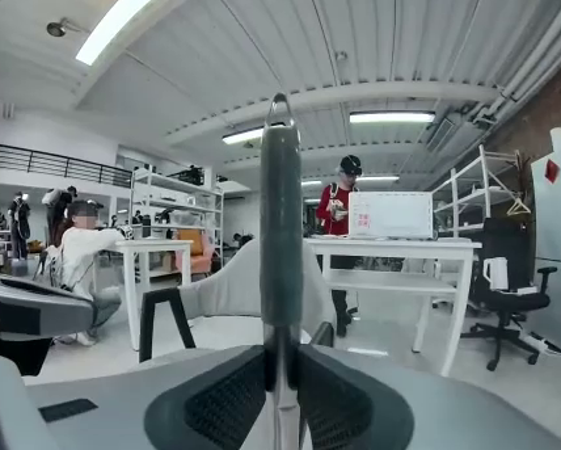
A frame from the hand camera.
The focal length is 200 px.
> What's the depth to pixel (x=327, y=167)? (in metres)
5.24
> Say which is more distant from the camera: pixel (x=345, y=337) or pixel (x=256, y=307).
pixel (x=345, y=337)
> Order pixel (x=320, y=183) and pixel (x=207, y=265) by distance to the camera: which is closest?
pixel (x=207, y=265)
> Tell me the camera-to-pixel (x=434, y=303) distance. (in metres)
2.02
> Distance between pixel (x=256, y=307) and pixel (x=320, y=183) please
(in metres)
5.19
